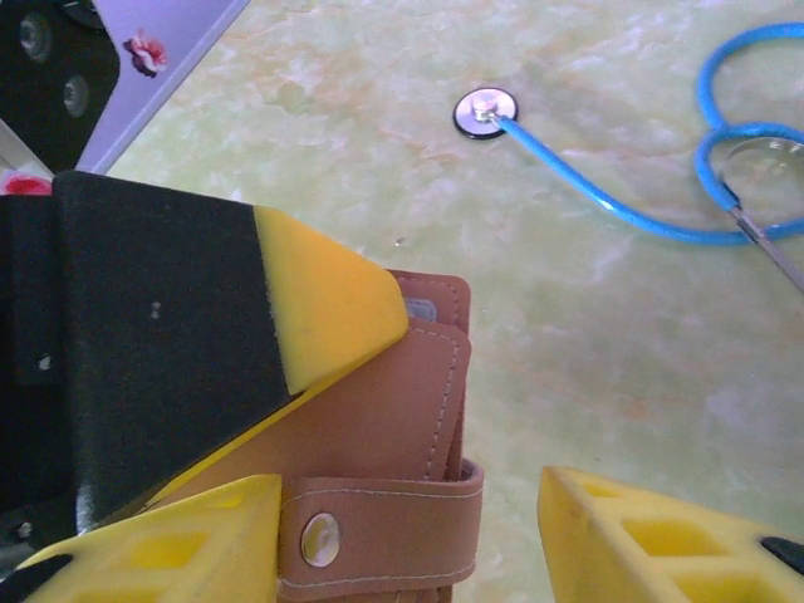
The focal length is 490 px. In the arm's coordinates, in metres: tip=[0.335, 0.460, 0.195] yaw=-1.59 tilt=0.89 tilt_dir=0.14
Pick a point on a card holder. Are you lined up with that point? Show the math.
Card holder: at (402, 416)
Going straight down, the gripper lands at: (418, 495)
Offset right in the picture ≈ -0.003 m
Offset up in the picture ≈ 0.017 m
Picture right, in the arm's axes = (cos(yaw), sin(yaw)) = (cos(-1.59), sin(-1.59)) = (-0.019, -1.000)
Picture up, in the arm's axes = (-sin(yaw), cos(yaw)) = (1.000, -0.019)
Move = offset right × picture right + offset up × picture up = -0.003 × (-0.019, -1.000) + 0.017 × (1.000, -0.019) = (0.017, 0.003) m
Target = tip + move = (0.335, 0.460) + (0.017, 0.003) = (0.352, 0.463) m
Distance to move = √(0.017² + 0.003²) = 0.017 m
Lined up (within 0.02 m)? 0.017 < 0.02, so yes
